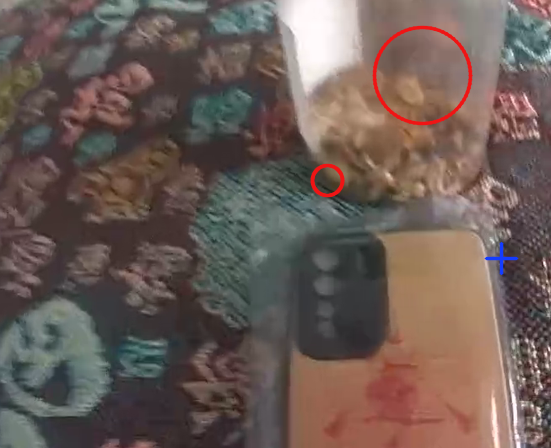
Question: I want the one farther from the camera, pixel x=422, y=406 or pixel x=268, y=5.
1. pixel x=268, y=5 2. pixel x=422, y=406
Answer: 1. pixel x=268, y=5

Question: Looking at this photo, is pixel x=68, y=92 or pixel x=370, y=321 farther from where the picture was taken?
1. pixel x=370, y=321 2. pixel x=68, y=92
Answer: 2. pixel x=68, y=92

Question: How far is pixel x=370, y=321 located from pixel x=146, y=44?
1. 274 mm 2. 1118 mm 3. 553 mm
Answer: 1. 274 mm

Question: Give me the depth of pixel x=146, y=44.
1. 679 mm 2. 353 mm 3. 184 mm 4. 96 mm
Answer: 2. 353 mm

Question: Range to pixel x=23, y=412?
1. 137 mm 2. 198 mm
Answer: 2. 198 mm

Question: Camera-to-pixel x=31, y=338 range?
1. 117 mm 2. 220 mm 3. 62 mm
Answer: 2. 220 mm

